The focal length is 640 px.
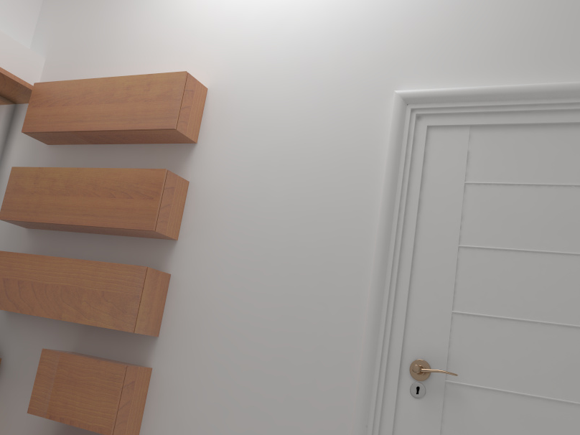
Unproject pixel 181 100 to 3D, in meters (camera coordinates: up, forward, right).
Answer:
(0.46, 2.49, -0.43)

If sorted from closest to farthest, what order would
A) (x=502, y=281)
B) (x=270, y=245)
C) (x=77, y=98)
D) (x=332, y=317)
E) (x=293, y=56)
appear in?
1. (x=502, y=281)
2. (x=332, y=317)
3. (x=270, y=245)
4. (x=293, y=56)
5. (x=77, y=98)

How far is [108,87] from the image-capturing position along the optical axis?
2.67m

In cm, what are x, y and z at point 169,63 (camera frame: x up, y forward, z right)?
(68, 278, -53)

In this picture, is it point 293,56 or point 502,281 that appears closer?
point 502,281

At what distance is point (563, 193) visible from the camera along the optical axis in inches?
77.1

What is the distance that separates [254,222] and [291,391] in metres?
0.63

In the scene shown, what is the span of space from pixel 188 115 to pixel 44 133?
28.9 inches

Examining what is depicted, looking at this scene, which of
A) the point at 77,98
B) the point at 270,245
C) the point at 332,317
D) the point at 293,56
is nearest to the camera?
the point at 332,317

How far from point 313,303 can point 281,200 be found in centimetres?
41

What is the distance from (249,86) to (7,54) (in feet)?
4.12

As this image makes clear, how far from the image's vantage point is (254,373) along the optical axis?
2226 millimetres

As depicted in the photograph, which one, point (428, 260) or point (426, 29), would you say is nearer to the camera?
point (428, 260)

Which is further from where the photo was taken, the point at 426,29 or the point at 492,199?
the point at 426,29

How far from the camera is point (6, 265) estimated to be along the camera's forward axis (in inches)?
104

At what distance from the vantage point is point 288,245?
230 cm

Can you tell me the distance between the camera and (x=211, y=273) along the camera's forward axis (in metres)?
2.41

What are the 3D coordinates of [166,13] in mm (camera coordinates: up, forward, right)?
(934, 2871, -566)

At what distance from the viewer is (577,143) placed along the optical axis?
6.49ft

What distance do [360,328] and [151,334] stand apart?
808 millimetres

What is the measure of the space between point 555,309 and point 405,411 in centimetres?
54

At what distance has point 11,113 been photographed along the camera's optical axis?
10.3 feet

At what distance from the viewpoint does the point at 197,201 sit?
8.27 ft
